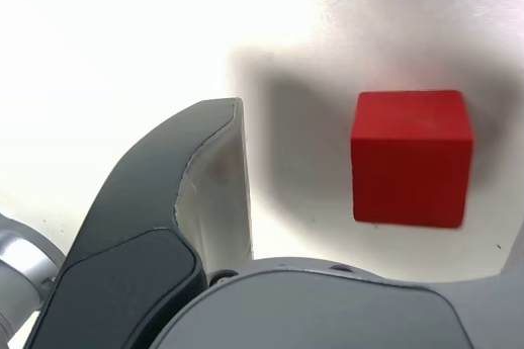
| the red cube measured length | 6 cm |
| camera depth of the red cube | 13 cm |
